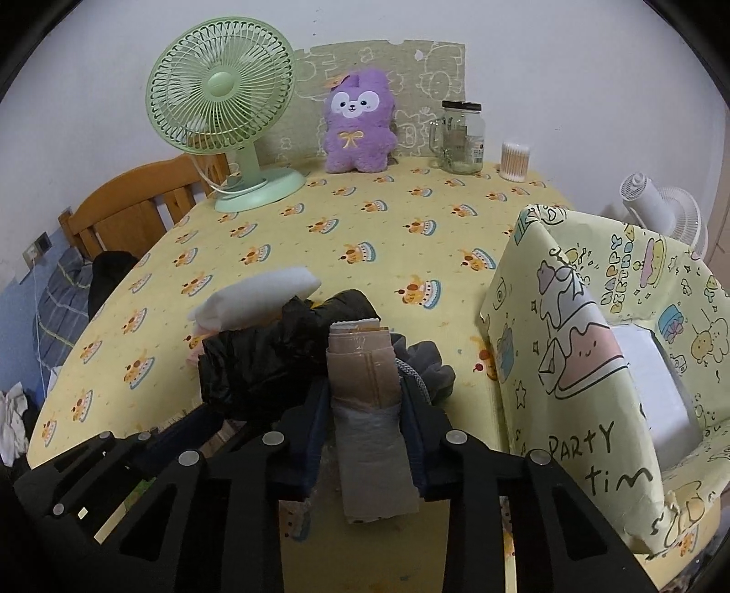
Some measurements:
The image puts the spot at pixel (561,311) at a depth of 0.085 metres.
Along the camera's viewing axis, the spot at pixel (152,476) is 0.079 metres out.
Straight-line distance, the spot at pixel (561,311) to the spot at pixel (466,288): 0.147 metres.
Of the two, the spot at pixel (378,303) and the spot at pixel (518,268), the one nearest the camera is the spot at pixel (518,268).
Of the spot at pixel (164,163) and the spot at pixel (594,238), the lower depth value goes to the spot at pixel (594,238).
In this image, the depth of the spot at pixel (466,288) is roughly 0.229 metres.
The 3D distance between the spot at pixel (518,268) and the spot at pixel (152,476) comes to 0.197 metres.
